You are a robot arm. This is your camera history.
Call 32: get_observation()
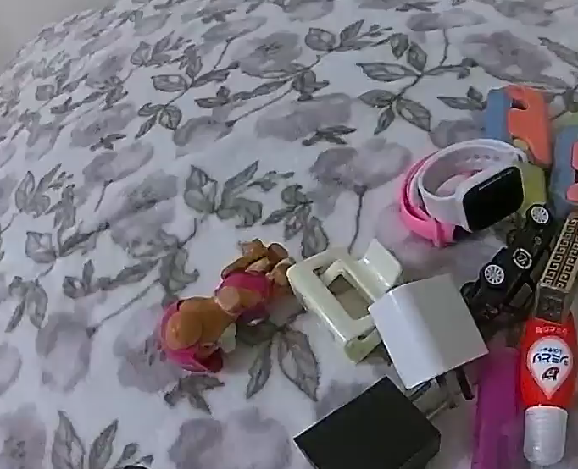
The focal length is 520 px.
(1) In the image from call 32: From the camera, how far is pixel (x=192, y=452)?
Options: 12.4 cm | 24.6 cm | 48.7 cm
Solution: 24.6 cm
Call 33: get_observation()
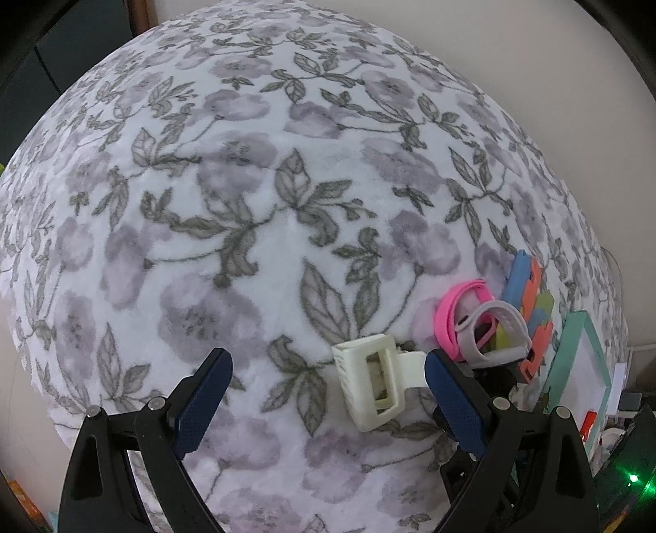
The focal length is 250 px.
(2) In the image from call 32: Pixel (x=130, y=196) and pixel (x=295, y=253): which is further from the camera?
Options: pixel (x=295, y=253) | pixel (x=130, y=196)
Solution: pixel (x=130, y=196)
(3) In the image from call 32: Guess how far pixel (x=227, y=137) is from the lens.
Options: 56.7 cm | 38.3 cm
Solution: 38.3 cm
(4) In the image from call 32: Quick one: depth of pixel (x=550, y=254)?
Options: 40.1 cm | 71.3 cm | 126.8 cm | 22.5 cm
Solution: 22.5 cm
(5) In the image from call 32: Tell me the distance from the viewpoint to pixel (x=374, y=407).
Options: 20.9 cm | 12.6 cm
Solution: 20.9 cm
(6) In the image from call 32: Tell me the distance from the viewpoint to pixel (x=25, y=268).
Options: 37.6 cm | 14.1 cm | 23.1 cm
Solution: 37.6 cm
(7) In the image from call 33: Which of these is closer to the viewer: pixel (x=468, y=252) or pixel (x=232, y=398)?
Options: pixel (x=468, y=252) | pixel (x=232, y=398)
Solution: pixel (x=232, y=398)
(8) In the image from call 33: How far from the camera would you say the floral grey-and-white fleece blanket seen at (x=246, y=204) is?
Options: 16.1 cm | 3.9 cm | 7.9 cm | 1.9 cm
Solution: 16.1 cm
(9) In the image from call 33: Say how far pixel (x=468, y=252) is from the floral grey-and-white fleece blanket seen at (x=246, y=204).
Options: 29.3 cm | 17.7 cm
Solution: 17.7 cm
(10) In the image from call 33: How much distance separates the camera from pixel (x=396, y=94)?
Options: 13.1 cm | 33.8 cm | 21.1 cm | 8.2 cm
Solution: 21.1 cm
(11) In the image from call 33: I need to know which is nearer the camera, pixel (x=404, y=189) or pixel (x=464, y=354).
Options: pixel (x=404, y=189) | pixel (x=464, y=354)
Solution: pixel (x=464, y=354)
